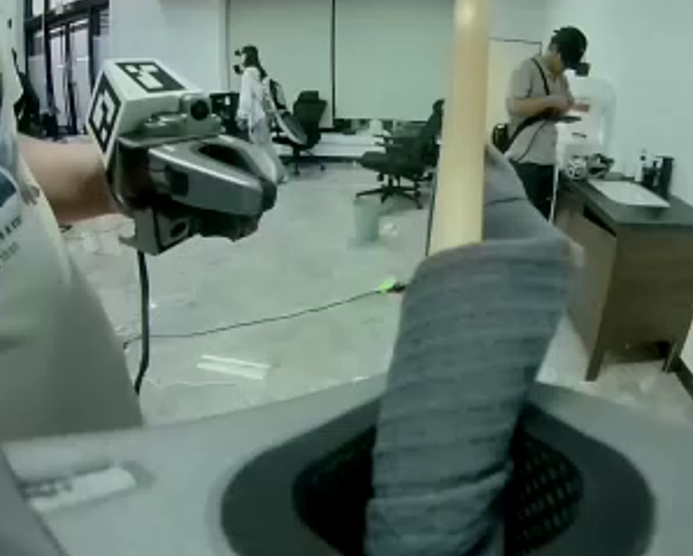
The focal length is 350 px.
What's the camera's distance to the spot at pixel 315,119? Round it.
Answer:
~179 in
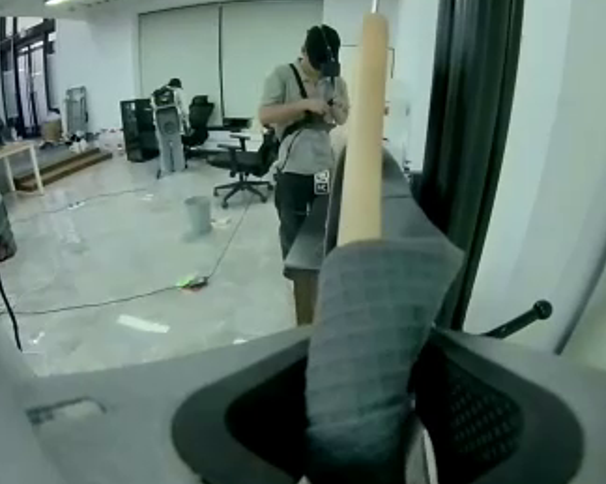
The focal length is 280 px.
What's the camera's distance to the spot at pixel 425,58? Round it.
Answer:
~46 in
